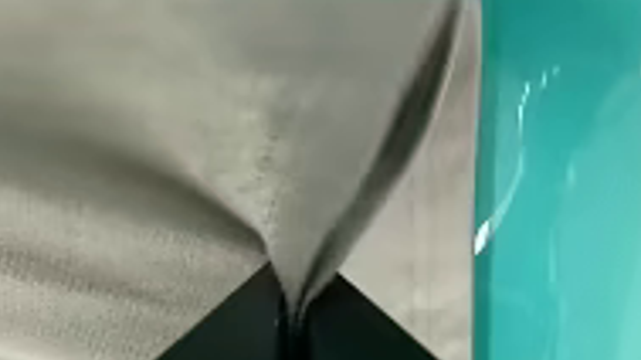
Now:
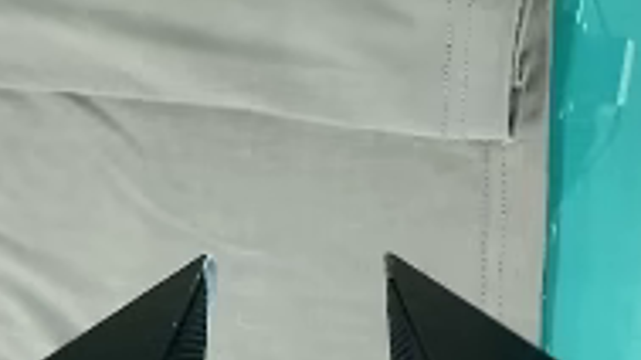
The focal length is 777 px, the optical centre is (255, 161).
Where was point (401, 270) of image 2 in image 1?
on the gripper
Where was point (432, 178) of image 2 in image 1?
out of view
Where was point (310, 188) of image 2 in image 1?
out of view
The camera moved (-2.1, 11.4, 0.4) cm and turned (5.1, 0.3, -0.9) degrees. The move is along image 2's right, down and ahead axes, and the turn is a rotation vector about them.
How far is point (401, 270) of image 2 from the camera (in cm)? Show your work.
Match in image 1: it moves with the camera, so can't triangulate
Estimated depth ≈ 15.5 cm
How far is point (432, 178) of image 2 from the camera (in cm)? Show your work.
Match in image 1: out of view, so can't triangulate
Estimated depth ≈ 31.0 cm
